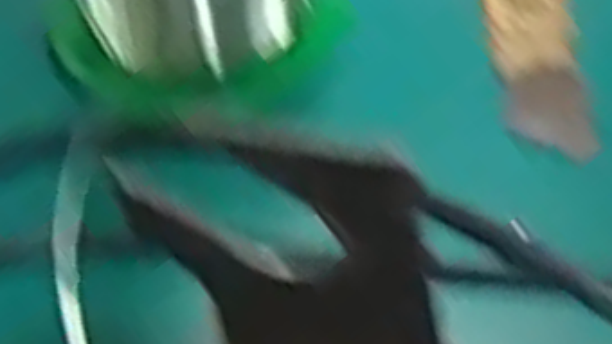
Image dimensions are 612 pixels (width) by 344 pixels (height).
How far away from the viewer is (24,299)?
0.196 metres

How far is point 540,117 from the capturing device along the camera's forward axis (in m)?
0.279

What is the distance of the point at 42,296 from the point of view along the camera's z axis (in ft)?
0.643

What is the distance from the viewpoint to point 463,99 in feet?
1.367

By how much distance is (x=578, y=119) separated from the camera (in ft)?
0.907

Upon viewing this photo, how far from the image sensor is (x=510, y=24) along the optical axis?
0.966 ft
